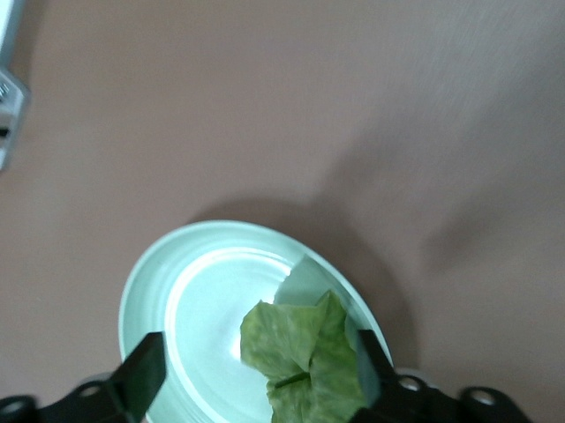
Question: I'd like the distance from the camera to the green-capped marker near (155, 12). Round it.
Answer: no green-capped marker in view

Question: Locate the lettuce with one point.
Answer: (305, 361)

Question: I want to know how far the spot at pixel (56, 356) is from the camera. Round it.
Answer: 13 inches

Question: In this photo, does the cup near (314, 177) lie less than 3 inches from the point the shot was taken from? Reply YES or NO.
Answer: no cup visible

